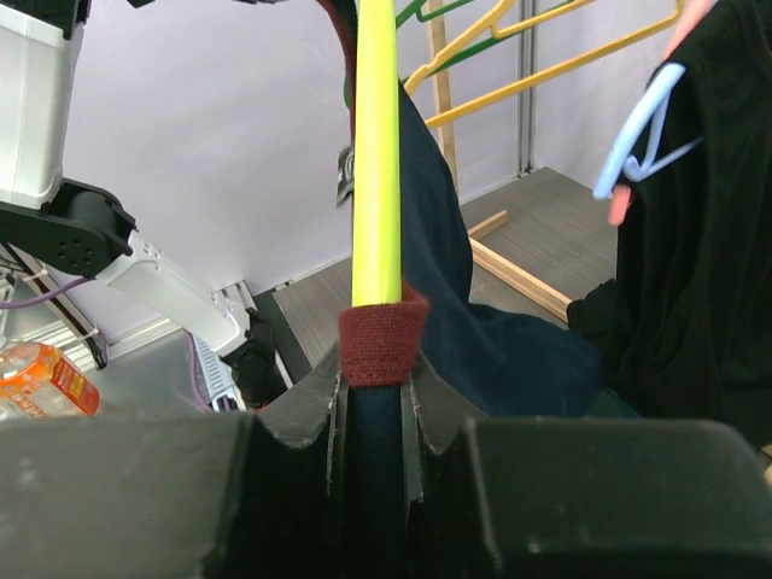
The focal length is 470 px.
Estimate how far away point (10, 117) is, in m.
0.410
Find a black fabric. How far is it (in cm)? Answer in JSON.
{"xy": [690, 325], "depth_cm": 42.1}
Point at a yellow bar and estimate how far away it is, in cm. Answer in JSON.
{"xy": [376, 259], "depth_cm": 11.7}
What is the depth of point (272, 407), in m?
0.088
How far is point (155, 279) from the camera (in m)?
0.559
